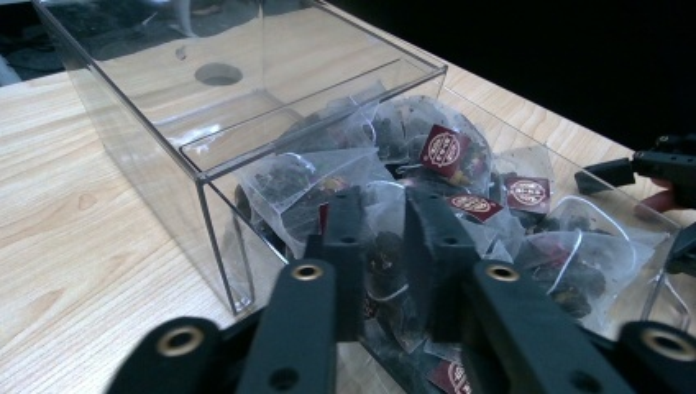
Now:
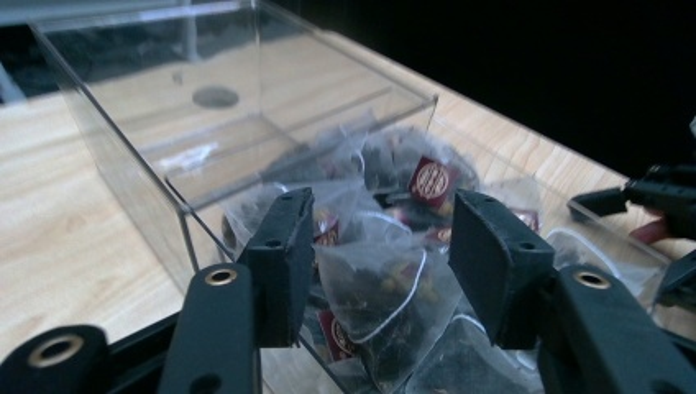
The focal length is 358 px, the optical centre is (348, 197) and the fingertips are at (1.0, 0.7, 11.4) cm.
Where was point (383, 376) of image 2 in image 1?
[405, 333]
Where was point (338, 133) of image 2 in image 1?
[349, 103]
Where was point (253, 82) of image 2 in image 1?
[256, 58]
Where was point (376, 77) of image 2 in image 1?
[386, 48]
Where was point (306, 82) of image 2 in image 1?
[311, 56]
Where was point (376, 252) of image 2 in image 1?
[394, 217]
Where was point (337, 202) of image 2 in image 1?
[351, 171]
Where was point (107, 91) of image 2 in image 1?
[110, 67]
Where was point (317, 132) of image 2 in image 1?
[327, 102]
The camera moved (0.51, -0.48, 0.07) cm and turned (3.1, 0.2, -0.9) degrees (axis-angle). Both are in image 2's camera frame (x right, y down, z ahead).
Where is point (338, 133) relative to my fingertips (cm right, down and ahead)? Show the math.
Same point in image 1: (349, 103)
Lens distortion: small
With the camera's turn undone = (349, 103) rotated by (-3.1, -0.2, 0.9) degrees = (349, 123)
Parallax in x = 349 - 338 = 11 px
Pixels from centre = 349 - 348 = 1 px
Depth = (focal length · move right - pixels from centre · move ahead) / parallax = (358 · 0.51 - 1 · 0.07) / 11 = (182.58 - 0.07) / 11 = 182.51 / 11 = 16.6 cm
Right of the camera = (x - centre x) · depth / focal length = (338 - 348) · 16.6 / 358 = -0.5 cm
Down from the camera = (y - centre y) · depth / focal length = (133 - 197) · 16.6 / 358 = -3.0 cm
Offset = (right, down, depth) - fingertips = (-0.5, -3.0, 16.6) - (1.0, 0.7, 11.4) = (-1.5, -3.7, 5.2) cm
Between the fingers? no
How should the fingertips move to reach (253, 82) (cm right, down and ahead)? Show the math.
Same point in image 1: (256, 58)
Lens distortion: small
With the camera's turn undone = (256, 58) rotated by (-3.1, -0.2, 0.9) degrees = (258, 78)
Parallax in x = 258 - 253 = 5 px, too small to triangulate
Estimated depth ≈ 33.5 cm
Right of the camera = (x - centre x) · depth / focal length = (253 - 348) · 33.5 / 358 = -8.9 cm
Down from the camera = (y - centre y) · depth / focal length = (82 - 197) · 33.5 / 358 = -10.8 cm
Offset = (right, down, depth) - fingertips = (-8.9, -10.8, 33.5) - (1.0, 0.7, 11.4) = (-9.9, -11.5, 22.1) cm
Between the fingers? no
